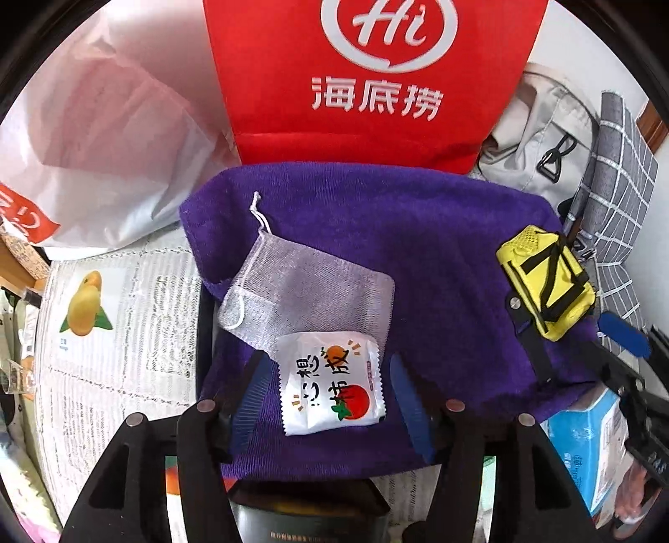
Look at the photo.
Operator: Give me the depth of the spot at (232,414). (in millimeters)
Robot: 72 millimeters
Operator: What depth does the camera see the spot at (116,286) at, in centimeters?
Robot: 17.0 centimeters
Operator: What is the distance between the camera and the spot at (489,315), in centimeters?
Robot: 18.2 centimeters
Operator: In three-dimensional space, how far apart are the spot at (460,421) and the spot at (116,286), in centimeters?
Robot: 25.7 centimeters
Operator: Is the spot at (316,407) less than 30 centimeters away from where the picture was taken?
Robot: yes
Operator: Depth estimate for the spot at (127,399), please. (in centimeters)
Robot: 14.1 centimeters
